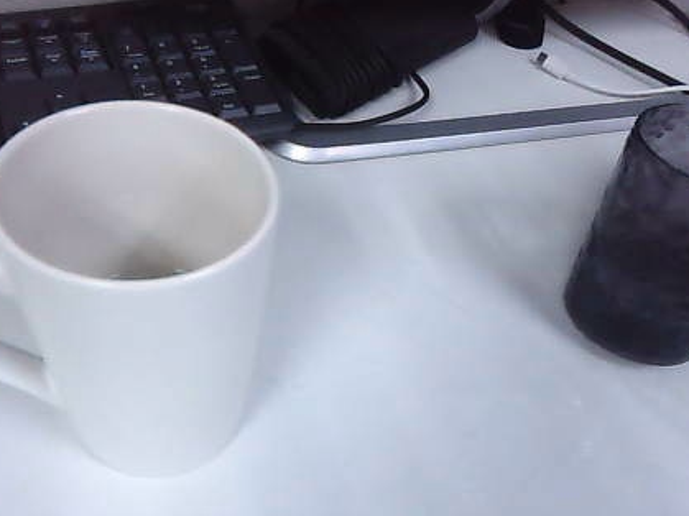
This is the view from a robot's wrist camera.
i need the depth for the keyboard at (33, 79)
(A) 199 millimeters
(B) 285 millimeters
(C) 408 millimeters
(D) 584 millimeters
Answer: C
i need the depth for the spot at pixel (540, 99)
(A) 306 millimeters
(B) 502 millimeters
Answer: B
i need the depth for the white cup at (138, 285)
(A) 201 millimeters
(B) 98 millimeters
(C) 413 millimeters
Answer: A
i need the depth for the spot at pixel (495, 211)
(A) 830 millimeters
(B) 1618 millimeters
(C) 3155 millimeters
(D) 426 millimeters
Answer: D
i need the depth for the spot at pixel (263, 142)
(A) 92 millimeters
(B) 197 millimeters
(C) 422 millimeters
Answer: C
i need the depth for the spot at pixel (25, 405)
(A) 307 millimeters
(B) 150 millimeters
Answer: A
